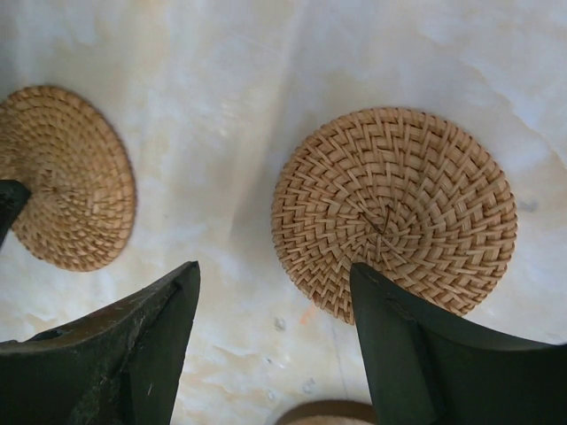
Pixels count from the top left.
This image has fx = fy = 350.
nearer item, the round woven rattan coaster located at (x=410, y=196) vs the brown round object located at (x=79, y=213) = round woven rattan coaster
